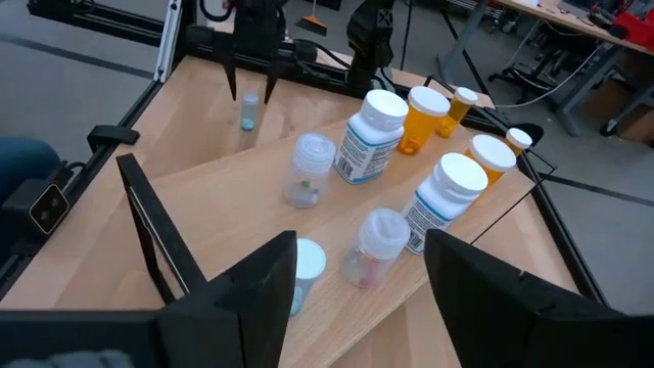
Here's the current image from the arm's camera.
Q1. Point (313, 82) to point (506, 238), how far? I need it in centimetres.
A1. Roughly 46.7 centimetres.

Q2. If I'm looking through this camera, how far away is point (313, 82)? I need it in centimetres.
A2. Point (313, 82) sits about 68.5 centimetres away.

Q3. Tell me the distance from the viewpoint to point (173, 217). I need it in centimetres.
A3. The depth is 24.8 centimetres.

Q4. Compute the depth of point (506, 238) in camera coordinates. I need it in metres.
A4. Its depth is about 0.538 metres.

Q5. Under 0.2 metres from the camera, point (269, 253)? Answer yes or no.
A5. Yes

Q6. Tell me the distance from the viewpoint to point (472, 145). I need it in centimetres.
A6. About 30.7 centimetres from the camera.

